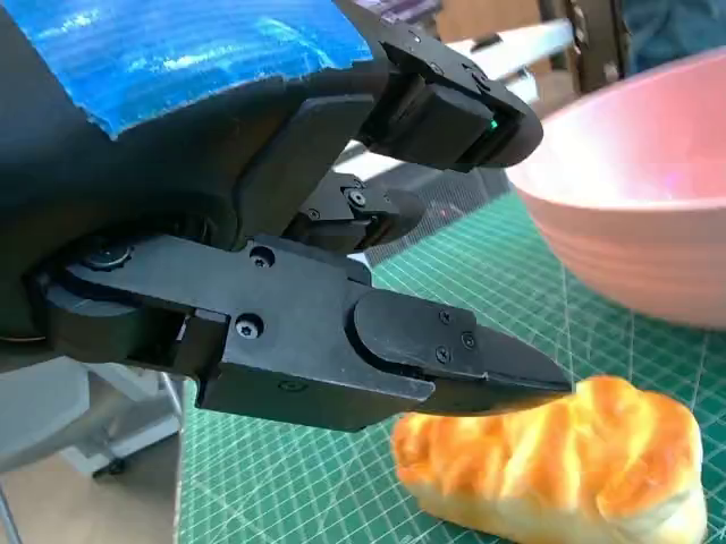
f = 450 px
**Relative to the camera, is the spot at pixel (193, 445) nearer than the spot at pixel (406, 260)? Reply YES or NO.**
YES

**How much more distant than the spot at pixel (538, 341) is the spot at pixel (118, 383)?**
75 cm

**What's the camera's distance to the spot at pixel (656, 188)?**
29 cm

